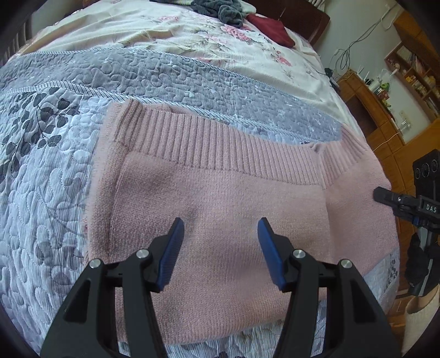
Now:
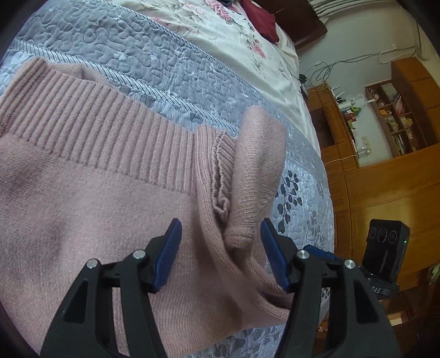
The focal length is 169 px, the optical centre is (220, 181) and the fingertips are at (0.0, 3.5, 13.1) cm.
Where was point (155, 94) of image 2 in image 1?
[227, 118]
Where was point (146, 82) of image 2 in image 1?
[217, 111]
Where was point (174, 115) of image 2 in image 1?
[247, 131]
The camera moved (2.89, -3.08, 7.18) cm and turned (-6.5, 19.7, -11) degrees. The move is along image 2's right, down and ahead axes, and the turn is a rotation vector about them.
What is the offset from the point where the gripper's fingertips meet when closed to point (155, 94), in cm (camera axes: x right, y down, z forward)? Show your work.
Same point in image 1: (227, 118)
Lens distortion: too large to triangulate
Depth by eye ≈ 19.1 cm
Right of the camera ≈ -8.7 cm
Down from the camera ≈ -11.5 cm
From the fingertips = (right, down, depth) − fingertips = (-8.7, -11.5, 19.1) − (0.0, 3.5, 13.1) = (-8.7, -15.0, 6.0) cm
Would closing now pinch that exact spot? no
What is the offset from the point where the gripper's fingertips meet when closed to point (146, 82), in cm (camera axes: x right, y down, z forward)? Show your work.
Same point in image 1: (217, 111)
Lens distortion: too large to triangulate
Depth by eye ≈ 18.3 cm
Right of the camera ≈ -10.0 cm
Down from the camera ≈ -13.3 cm
From the fingertips = (right, down, depth) − fingertips = (-10.0, -13.3, 18.3) − (0.0, 3.5, 13.1) = (-10.0, -16.8, 5.2) cm
Would closing now pinch that exact spot? no
